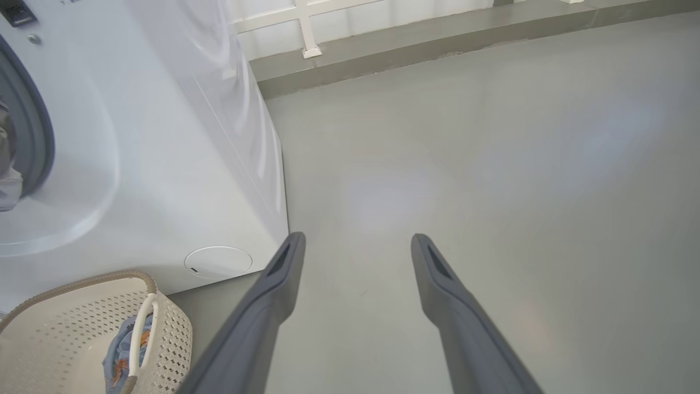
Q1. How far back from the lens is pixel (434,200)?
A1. Estimated at 56.5 centimeters.

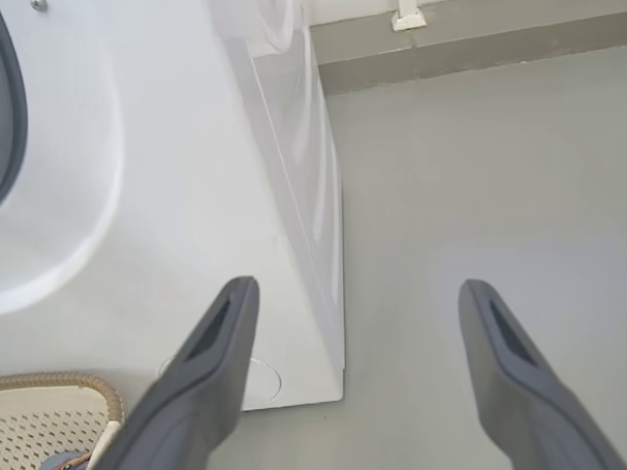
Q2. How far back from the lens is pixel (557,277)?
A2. Estimated at 58.8 centimeters.

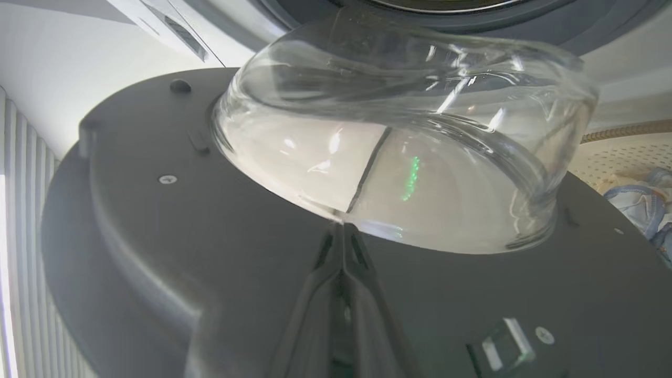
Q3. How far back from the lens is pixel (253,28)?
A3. Estimated at 28.1 centimeters.

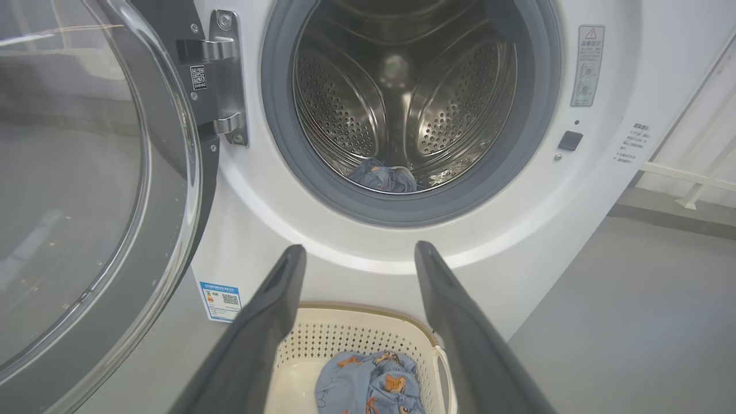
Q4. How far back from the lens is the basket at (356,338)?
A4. Estimated at 49.9 centimeters.

